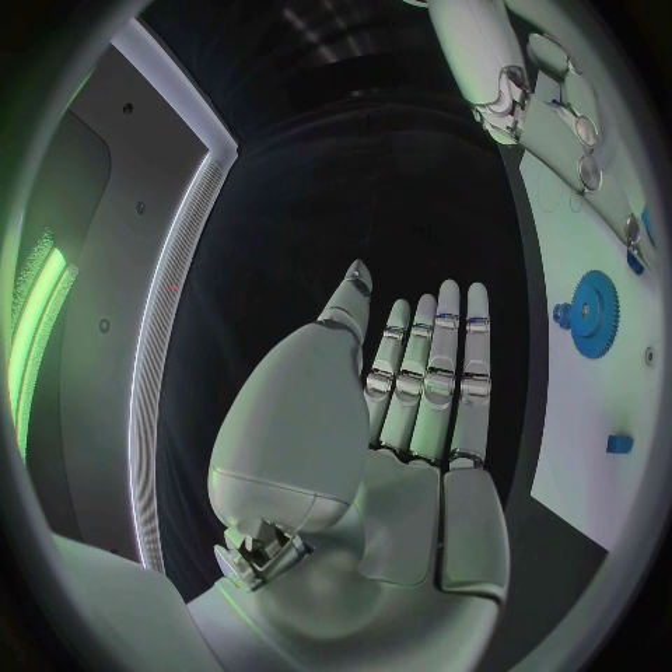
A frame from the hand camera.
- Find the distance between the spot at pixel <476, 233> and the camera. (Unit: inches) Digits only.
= 15.9
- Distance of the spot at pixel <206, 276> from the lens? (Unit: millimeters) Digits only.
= 885
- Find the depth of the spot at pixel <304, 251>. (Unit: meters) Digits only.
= 0.611
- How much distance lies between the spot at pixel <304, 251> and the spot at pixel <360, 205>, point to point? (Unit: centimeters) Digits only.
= 22.0
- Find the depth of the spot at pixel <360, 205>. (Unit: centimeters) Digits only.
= 56.4
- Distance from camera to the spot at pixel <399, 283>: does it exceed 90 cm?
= No.
